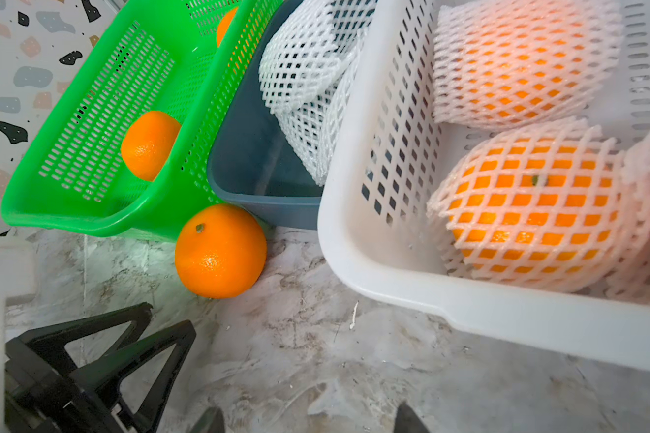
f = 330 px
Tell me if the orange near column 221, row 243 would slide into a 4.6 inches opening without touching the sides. Yes
